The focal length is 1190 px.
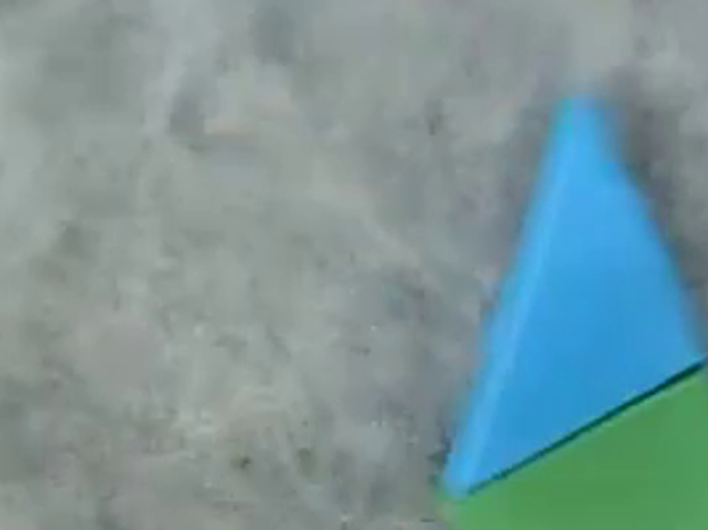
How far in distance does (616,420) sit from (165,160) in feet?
0.194

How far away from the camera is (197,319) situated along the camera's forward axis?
5.74 inches

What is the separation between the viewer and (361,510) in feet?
0.494

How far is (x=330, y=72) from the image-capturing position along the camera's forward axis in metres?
0.138

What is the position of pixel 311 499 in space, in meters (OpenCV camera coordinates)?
(-0.005, 0.029, 0.151)

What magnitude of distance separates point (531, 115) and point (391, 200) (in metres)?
0.019

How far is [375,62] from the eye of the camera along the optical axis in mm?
138

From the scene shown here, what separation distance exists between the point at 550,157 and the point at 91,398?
0.062 m

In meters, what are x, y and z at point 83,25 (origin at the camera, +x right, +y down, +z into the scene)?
(-0.028, -0.025, 0.139)

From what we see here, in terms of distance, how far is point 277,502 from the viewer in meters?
0.151

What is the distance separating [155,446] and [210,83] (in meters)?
0.044

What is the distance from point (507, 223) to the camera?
141mm

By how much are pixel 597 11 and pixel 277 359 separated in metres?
0.055

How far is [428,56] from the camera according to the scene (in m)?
0.138

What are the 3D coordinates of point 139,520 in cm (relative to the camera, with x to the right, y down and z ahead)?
(-2.7, 3.2, 15.2)

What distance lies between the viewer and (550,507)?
0.454 ft

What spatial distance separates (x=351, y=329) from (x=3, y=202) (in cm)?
4.1

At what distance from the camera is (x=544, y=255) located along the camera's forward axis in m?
0.132
